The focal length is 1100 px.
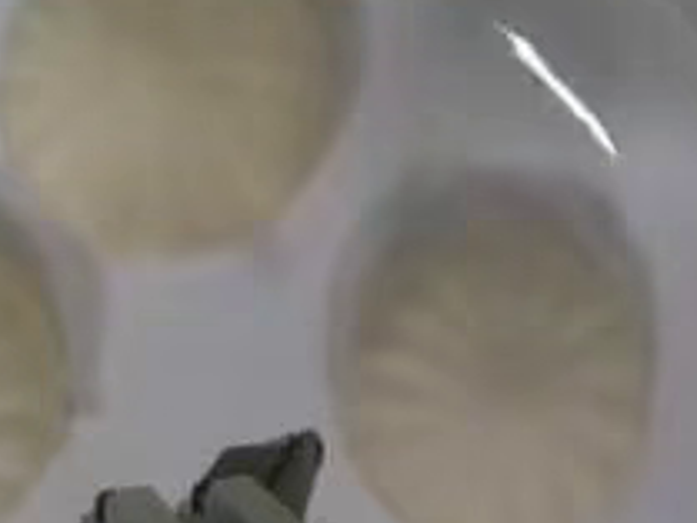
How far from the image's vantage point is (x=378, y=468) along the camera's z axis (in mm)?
269

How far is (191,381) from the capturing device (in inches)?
10.62

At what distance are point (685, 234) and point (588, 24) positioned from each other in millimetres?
58

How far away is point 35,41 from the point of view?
0.26m

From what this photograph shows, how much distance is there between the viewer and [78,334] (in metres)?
0.27

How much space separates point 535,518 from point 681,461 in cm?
4.0

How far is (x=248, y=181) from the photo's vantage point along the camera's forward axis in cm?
26.7

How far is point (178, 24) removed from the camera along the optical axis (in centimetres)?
26.2

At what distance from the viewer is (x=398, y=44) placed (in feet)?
0.85

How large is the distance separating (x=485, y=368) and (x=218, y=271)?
0.07 m

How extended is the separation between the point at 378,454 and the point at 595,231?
7.6 cm

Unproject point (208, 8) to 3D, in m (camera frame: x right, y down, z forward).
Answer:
(-0.032, -0.060, 0.261)

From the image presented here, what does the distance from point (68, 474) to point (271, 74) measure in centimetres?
10.6

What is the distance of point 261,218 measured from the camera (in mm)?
268

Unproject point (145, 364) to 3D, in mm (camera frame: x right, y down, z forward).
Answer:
(-47, 24, 270)

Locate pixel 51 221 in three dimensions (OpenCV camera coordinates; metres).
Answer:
(-0.069, -0.010, 0.268)

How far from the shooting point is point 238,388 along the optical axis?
27.0 cm

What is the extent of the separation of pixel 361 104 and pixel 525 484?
101 mm
